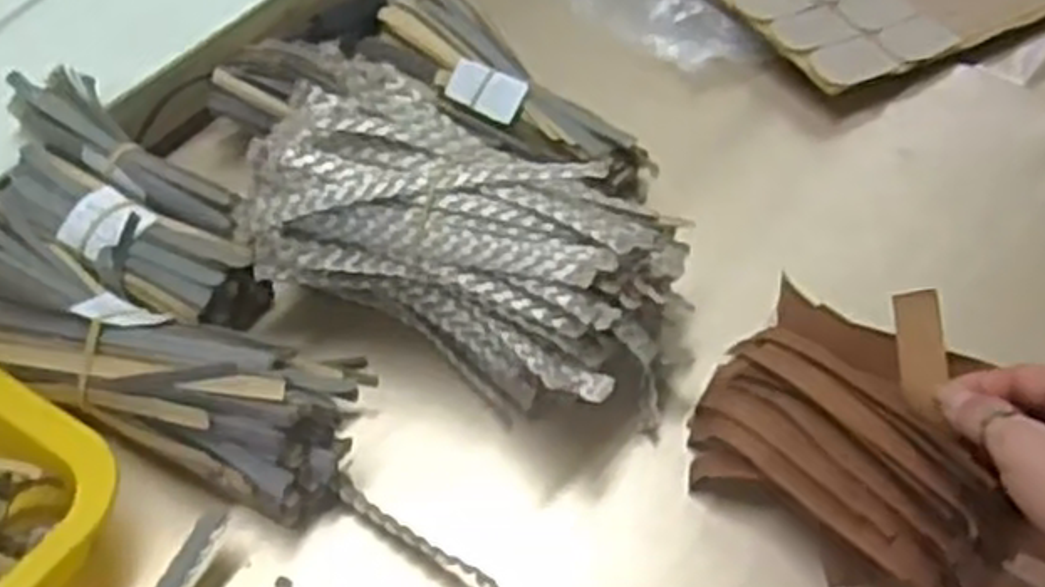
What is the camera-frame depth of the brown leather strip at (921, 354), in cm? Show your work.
Edge pixels: (915, 291), (932, 418)
Actual size across the line of sight: about 5.5 cm
Size in pixels = sqrt((932 - 915)^2 + (418 - 291)^2) = 128 px
Focal length: about 1160 px
Distance = focal length * actual size / size in pixels = 1160 * 5.5 / 128 = 49.8 cm
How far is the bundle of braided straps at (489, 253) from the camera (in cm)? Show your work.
Edge pixels: (249, 144), (663, 344)
Actual size across the line of sight: about 21.7 cm
Size in pixels = sqrt((663 - 249)^2 + (344 - 144)^2) = 460 px
Distance = focal length * actual size / size in pixels = 1160 * 21.7 / 460 = 54.7 cm
